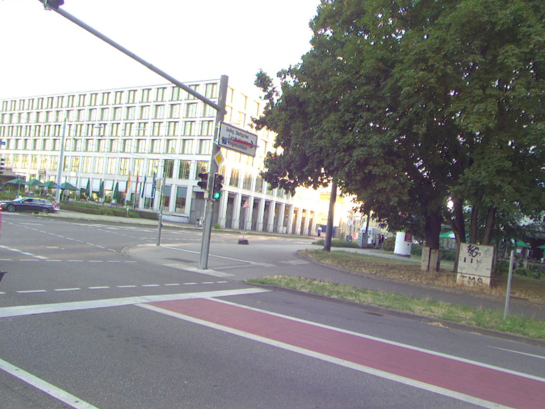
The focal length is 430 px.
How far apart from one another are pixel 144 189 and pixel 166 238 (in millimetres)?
43772

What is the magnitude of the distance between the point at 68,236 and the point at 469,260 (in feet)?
57.0

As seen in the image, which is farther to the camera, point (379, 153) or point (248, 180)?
point (248, 180)

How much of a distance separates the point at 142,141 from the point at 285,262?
65.4 meters

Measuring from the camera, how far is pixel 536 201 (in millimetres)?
12907

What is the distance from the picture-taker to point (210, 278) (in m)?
12.9

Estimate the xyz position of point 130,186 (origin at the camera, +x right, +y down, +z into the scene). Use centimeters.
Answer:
(-2590, -315, 7923)

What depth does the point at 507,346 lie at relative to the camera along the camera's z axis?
7975 mm

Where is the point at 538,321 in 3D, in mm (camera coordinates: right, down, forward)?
(6946, 2929, 10918)

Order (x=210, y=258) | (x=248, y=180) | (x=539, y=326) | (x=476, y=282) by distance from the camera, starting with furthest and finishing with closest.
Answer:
(x=248, y=180) > (x=210, y=258) > (x=476, y=282) > (x=539, y=326)

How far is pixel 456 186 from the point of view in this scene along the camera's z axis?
50.6ft

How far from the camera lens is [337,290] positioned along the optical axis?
1251cm

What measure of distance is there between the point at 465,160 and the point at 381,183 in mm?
3755

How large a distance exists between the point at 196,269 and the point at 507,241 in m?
29.6

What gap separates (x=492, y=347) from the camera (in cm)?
777

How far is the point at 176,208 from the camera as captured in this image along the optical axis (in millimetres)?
72760

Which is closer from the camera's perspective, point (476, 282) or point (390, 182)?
point (390, 182)

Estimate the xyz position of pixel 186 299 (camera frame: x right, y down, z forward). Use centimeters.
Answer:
(-175, 186, 864)

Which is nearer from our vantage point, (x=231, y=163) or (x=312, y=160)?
(x=312, y=160)

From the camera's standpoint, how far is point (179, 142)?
7355 centimetres

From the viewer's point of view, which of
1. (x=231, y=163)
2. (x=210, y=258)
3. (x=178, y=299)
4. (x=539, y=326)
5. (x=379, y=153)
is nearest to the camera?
(x=178, y=299)

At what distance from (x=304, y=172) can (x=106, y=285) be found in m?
11.4

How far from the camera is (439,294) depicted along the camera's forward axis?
1434cm
